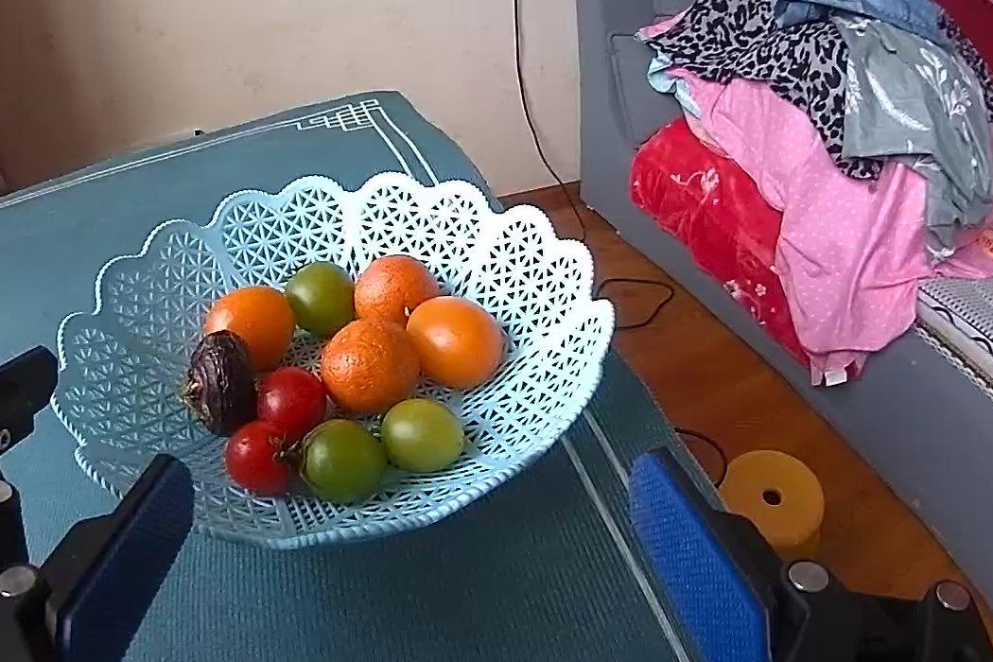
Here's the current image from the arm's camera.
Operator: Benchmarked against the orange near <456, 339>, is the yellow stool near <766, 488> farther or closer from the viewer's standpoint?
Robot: Farther.
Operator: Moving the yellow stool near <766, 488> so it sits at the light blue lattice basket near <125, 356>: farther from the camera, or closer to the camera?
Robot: Closer.
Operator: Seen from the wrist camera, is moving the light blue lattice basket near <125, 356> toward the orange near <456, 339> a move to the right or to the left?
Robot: Right.
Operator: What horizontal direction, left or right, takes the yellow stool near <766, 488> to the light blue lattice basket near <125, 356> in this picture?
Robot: Left.
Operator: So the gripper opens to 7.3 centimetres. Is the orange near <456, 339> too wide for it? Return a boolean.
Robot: False
